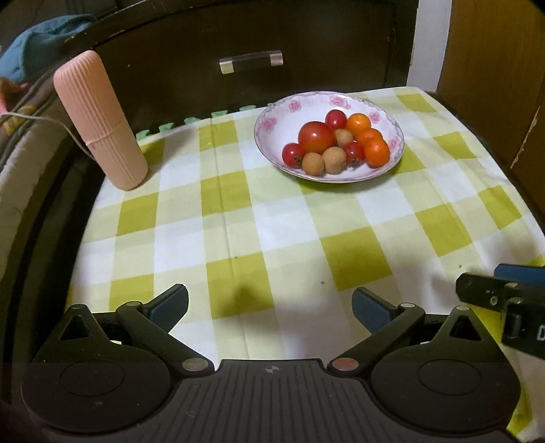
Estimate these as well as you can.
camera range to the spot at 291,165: 0.275 metres
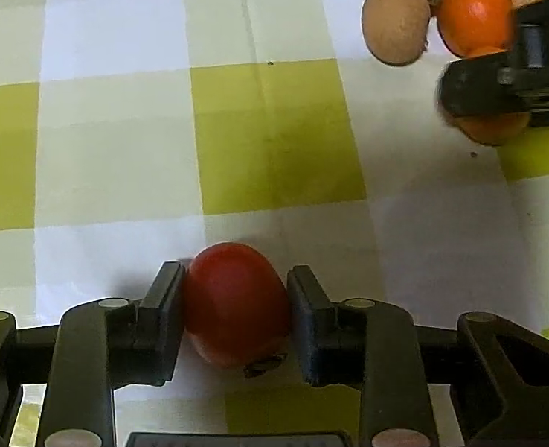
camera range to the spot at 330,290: 0.180 metres
